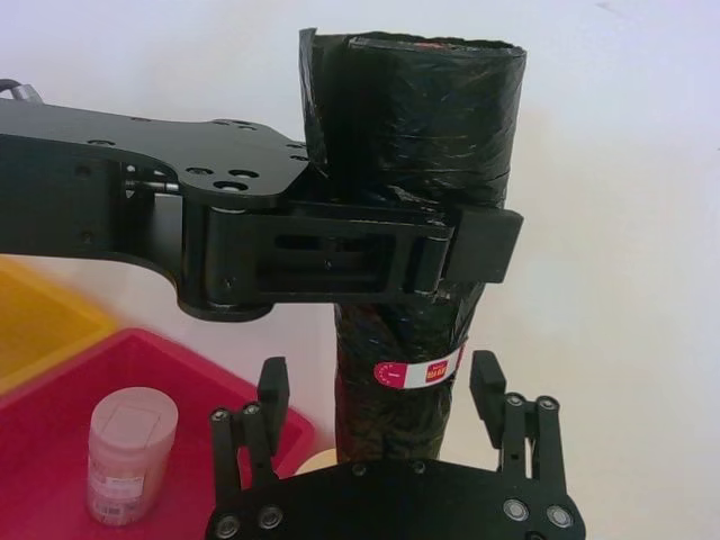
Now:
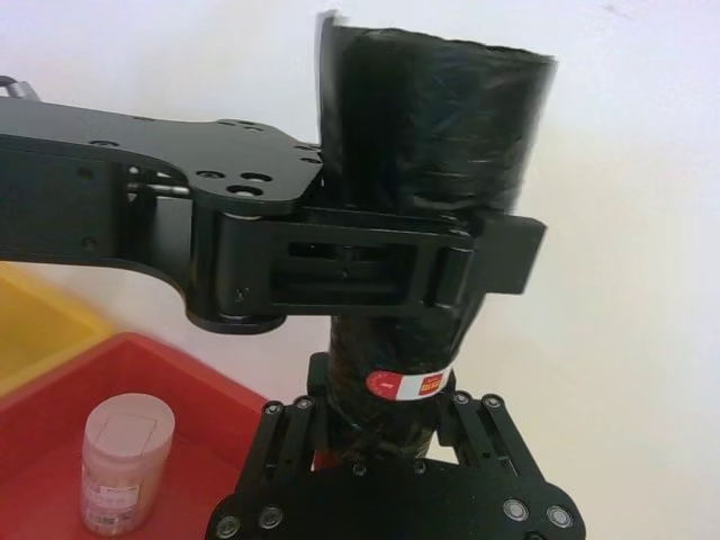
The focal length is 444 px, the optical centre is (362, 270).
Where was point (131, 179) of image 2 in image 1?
[127, 177]
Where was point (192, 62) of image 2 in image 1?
[193, 62]
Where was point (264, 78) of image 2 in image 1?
[263, 78]
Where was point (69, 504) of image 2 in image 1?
[76, 494]
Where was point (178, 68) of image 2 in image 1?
[179, 68]
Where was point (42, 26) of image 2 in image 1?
[46, 28]
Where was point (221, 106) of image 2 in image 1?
[221, 105]
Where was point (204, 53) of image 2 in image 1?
[204, 53]
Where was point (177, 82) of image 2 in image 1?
[178, 82]
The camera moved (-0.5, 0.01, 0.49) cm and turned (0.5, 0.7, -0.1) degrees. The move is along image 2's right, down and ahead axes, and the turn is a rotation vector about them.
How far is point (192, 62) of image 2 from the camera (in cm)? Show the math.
In image 1: (193, 62)
Lens distortion: small
With the camera's turn undone = (193, 62) rotated by (-0.5, -0.7, 0.1) degrees = (188, 65)
Shift in x = 188 - 192 = -4 px, too small to triangulate
Depth ≈ 28.2 cm
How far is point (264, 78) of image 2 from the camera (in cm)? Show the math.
In image 1: (263, 78)
Lens distortion: small
With the camera's turn undone = (263, 78) rotated by (-0.5, -0.7, 0.1) degrees = (258, 82)
Shift in x = 258 - 264 = -6 px, too small to triangulate
Depth ≈ 27.1 cm
